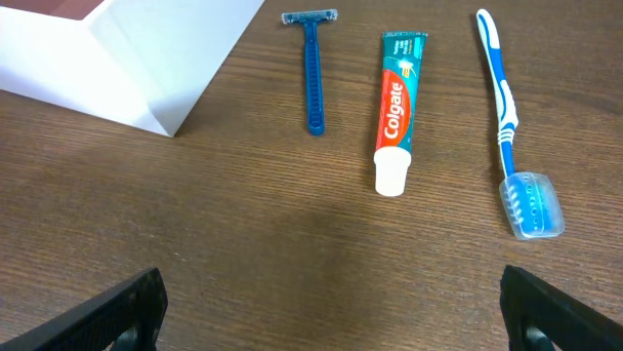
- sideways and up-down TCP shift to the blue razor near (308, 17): 15 millimetres to the left; 68 millimetres up
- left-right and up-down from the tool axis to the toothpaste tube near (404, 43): 58 millimetres to the right; 51 millimetres up
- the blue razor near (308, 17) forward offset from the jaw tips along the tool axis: 234 millimetres
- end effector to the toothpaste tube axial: 194 millimetres
